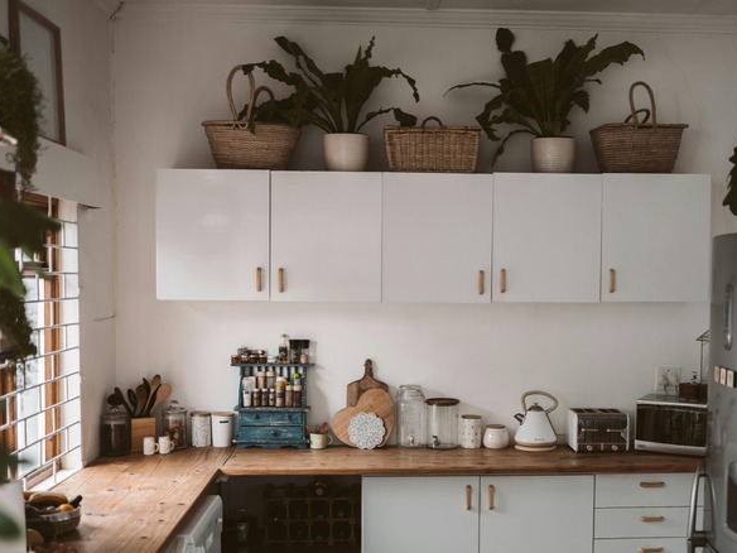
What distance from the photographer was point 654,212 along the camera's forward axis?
3.37m

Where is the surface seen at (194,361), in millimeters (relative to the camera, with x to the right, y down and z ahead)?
(-860, 424, 3748)

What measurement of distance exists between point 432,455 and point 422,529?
35 centimetres

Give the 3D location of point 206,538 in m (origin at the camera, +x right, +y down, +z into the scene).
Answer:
(-0.60, 0.98, 2.81)

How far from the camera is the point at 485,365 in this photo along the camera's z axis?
12.2 ft

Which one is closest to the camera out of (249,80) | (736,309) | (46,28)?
(736,309)

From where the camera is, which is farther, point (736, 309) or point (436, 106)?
point (436, 106)

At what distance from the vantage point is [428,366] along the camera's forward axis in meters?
3.72

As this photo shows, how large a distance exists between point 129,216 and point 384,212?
4.23ft

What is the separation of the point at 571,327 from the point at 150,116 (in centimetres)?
234

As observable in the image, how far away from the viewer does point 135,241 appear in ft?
12.3

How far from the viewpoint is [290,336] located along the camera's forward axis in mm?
3734

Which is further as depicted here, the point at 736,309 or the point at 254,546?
the point at 254,546

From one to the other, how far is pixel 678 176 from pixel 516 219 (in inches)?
31.0

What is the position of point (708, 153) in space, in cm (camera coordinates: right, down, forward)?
(174, -63, 368)

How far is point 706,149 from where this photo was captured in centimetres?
368

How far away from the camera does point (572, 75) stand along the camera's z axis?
339 cm

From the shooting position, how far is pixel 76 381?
3.24 m

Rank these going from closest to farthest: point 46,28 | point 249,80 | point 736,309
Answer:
1. point 736,309
2. point 46,28
3. point 249,80

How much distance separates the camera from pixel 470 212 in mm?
3383

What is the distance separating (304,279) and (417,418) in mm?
902

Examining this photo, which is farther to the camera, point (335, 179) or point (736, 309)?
point (335, 179)

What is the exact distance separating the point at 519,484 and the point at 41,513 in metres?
1.91
